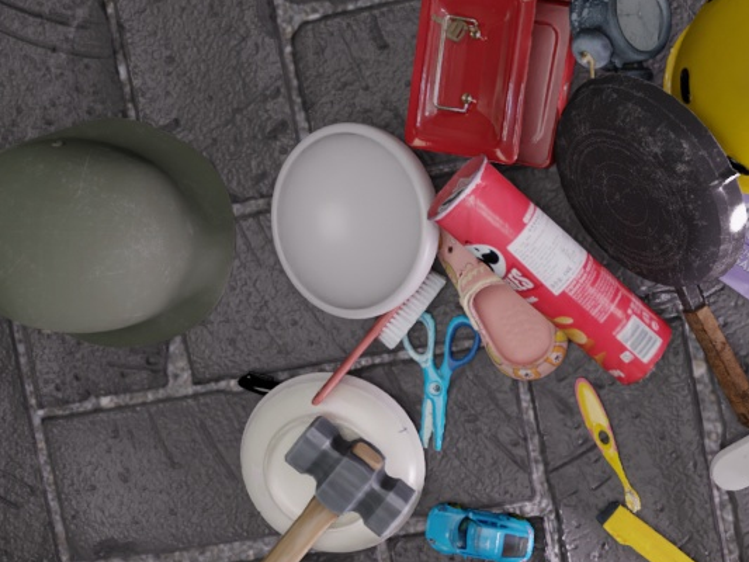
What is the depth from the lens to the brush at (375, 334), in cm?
119.7
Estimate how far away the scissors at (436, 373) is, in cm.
122.1
